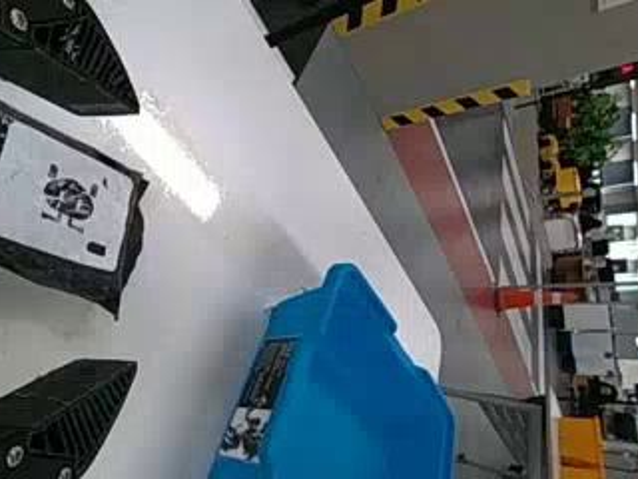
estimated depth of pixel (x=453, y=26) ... 7 ft.
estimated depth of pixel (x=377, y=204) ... 8 ft.
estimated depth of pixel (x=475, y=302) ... 14 ft.
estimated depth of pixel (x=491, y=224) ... 17 ft.
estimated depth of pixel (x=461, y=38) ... 7 ft.
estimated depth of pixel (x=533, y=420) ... 6 ft.
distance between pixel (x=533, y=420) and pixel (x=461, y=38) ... 6 ft.
